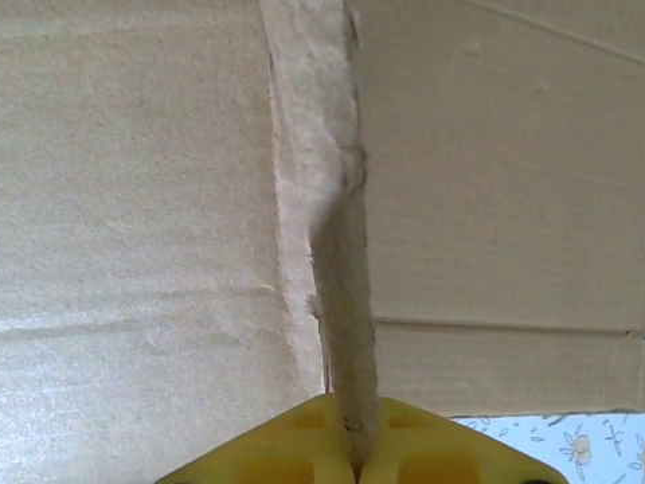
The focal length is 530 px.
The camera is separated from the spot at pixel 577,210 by twenty-nine centimetres.
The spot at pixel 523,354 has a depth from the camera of twenty-seven centimetres.
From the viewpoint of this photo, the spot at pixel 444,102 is twenty-five centimetres away.
